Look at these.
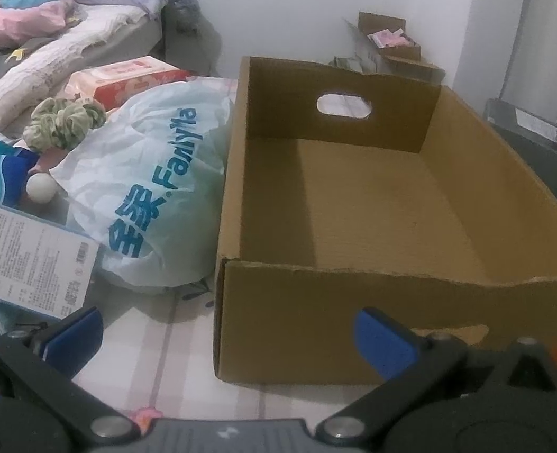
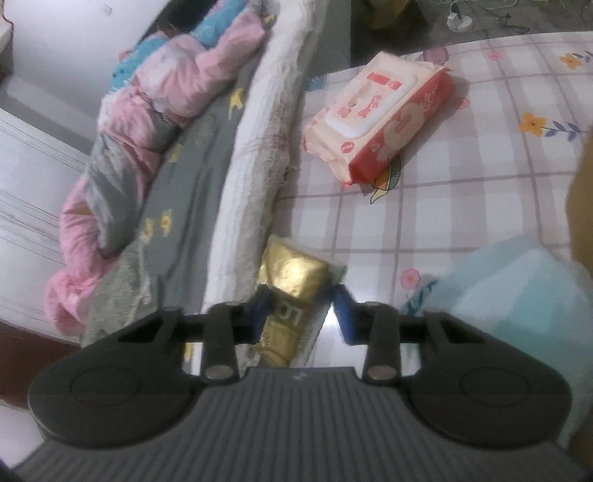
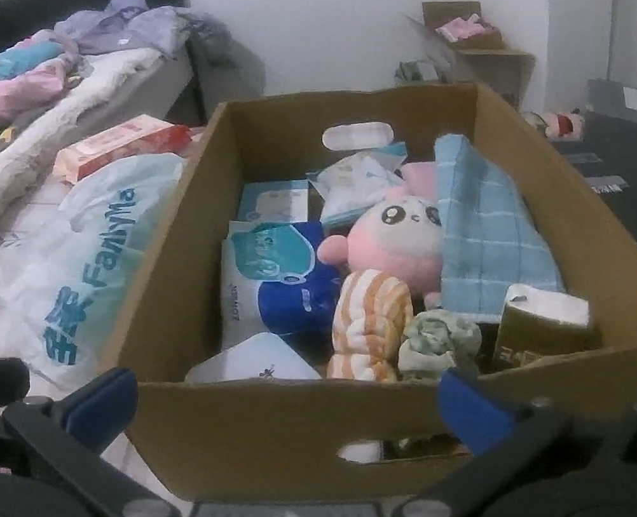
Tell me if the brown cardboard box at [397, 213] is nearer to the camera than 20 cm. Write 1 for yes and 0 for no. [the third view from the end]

0

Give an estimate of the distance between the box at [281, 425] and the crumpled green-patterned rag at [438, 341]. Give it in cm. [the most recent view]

10.6

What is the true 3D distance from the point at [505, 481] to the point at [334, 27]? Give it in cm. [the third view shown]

211.0

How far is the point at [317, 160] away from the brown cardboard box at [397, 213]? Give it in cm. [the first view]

13.5

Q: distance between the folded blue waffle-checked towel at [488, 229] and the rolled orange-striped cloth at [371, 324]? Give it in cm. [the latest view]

11.9

